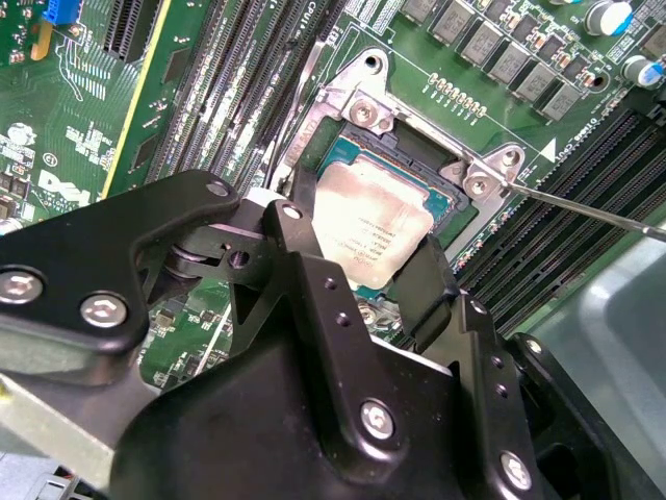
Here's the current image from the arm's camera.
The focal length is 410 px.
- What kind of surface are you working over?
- A green computer motherboard
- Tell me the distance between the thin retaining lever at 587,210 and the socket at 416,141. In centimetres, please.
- 5.5 centimetres
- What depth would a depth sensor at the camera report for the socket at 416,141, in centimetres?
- 13.7 centimetres
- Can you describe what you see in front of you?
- My black gripper is reaching over a green circuit board, with its fingers around a silver-topped CPU at a socket. Rows of long dark memory slots run along both sides of the socket. Thin metal levers and various small electronic components are also visible on the board.
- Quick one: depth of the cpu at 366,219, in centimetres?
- 14.2 centimetres
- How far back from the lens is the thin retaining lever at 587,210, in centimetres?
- 11.1 centimetres
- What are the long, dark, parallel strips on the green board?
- They are memory slots.
